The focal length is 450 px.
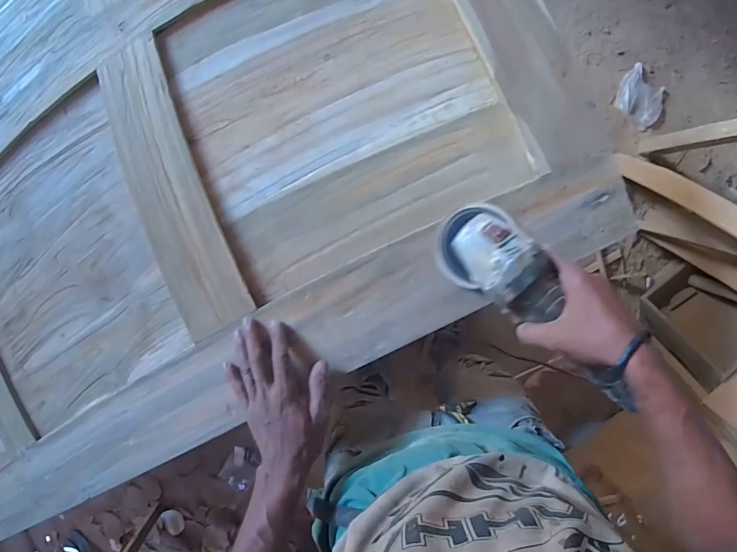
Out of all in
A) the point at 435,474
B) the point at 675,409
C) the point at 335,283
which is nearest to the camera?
the point at 675,409

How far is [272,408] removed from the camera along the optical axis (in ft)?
1.53

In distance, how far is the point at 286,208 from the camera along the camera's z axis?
1.714 ft

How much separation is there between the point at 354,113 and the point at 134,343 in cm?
39.5

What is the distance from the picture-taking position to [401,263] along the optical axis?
517mm

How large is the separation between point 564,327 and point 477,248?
0.371 feet

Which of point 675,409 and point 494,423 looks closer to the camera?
point 675,409

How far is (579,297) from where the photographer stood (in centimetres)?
38.3

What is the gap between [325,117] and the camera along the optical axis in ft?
1.67

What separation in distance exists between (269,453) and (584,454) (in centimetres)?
133.5

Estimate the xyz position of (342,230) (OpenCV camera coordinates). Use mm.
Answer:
(-31, -53, 529)

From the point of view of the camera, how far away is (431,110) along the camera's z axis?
0.51m

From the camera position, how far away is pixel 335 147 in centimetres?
51.6

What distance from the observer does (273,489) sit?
425mm

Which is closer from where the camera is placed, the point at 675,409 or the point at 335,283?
the point at 675,409

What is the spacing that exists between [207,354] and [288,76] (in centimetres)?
34.3

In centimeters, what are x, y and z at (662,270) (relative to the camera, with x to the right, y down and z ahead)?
(109.9, -4.0, 143.6)

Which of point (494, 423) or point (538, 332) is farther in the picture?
point (494, 423)

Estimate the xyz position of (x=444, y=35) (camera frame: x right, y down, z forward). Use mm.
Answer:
(81, -306, 505)

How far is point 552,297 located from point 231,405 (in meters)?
0.40

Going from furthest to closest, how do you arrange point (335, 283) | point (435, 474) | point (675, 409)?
1. point (335, 283)
2. point (435, 474)
3. point (675, 409)

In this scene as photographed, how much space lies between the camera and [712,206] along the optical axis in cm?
106.4

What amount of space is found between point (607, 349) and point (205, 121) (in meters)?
0.51
